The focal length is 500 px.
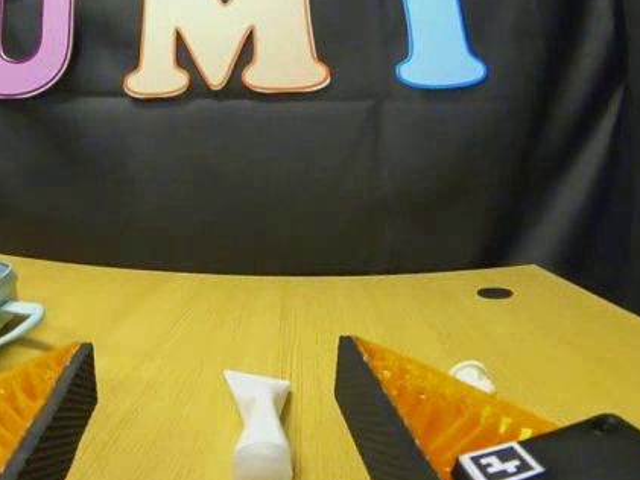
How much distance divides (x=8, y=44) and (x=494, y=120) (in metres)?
0.995

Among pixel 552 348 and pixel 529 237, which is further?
pixel 529 237

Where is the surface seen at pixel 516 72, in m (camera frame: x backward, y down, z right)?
(-0.878, -0.356, 0.418)

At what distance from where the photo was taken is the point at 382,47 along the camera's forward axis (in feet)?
2.791

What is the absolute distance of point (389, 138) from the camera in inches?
34.68

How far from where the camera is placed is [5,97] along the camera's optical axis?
2.499 ft

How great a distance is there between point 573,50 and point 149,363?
1029 mm

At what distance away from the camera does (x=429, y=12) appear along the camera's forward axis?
846mm

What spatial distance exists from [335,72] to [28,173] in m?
0.642

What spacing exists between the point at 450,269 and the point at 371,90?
16.78 inches

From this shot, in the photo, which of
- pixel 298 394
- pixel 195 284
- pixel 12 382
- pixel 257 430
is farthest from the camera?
pixel 195 284

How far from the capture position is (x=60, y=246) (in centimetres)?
85.3

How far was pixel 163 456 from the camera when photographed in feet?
1.081

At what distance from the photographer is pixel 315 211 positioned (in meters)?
0.893

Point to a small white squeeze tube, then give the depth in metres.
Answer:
[259,438], 0.287 metres

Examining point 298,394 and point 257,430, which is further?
point 298,394

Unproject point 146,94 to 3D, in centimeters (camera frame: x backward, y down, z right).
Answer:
(-81.5, -30.1, -31.8)

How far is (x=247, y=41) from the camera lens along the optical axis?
0.829 meters
